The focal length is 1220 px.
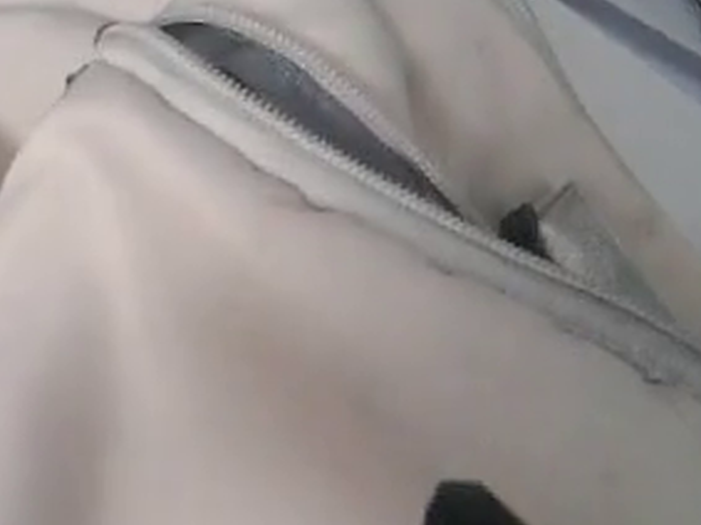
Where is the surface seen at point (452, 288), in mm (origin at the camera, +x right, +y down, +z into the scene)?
(15, 4, 183)

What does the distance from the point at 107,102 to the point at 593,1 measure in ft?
5.612

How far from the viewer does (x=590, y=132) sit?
0.258 m

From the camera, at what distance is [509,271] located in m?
0.184

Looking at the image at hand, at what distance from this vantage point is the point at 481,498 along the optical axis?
0.374 ft

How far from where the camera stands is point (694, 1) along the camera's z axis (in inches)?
76.23

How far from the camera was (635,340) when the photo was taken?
0.619 feet

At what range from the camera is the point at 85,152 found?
0.666 ft

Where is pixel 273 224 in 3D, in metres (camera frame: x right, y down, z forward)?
(-0.012, -0.006, 0.187)

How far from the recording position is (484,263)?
7.22 inches

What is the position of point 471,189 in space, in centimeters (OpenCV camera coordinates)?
(2.2, -1.4, 23.5)

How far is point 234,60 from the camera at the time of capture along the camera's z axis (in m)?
0.199

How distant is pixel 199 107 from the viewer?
0.190 m
